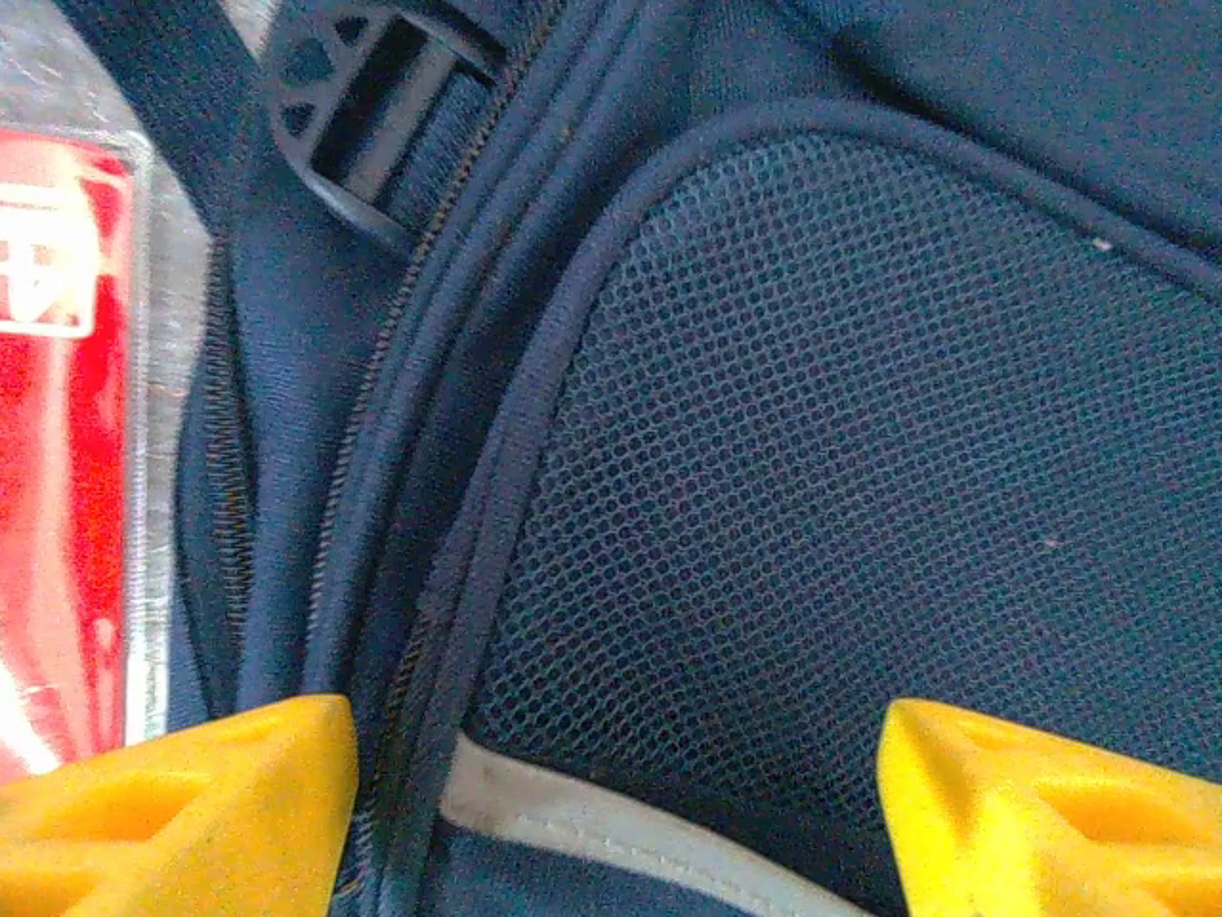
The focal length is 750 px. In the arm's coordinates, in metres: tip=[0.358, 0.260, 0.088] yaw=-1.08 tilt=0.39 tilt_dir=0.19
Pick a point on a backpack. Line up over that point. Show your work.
Backpack: pixel (707, 381)
Where the gripper would land: (617, 716)
Error right in the picture ≈ 0.012 m
Error up in the picture ≈ 0.044 m
Picture right, in the arm's axes = (cos(yaw), sin(yaw)) = (cos(-1.08), sin(-1.08)) = (0.471, -0.882)
Picture up, in the arm's axes = (-sin(yaw), cos(yaw)) = (0.882, 0.471)
Move = error right · picture right + error up · picture up = 0.012 · (0.471, -0.882) + 0.044 · (0.882, 0.471) = (0.044, 0.010) m
Goal = tip + move = (0.358, 0.260) + (0.044, 0.010) = (0.402, 0.270) m
Length of the move = √(0.044² + 0.010²) = 0.045 m
Lined up before the move (within 0.02 m)? 0.045 ≥ 0.02, so no
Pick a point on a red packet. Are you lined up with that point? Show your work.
Red packet: pixel (65, 190)
Where the gripper would land: (617, 716)
Error right in the picture ≈ -0.096 m
Error up in the picture ≈ 0.081 m
Picture right, in the arm's axes = (cos(yaw), sin(yaw)) = (cos(-1.08), sin(-1.08)) = (0.471, -0.882)
Picture up, in the arm's axes = (-sin(yaw), cos(yaw)) = (0.882, 0.471)
Move = error right · picture right + error up · picture up = -0.096 · (0.471, -0.882) + 0.081 · (0.882, 0.471) = (0.026, 0.123) m
Goal = tip + move = (0.358, 0.260) + (0.026, 0.123) = (0.384, 0.383) m
Length of the move = √(0.026² + 0.123²) = 0.126 m
Lined up (within 0.02 m)? 0.126 ≥ 0.02, so no
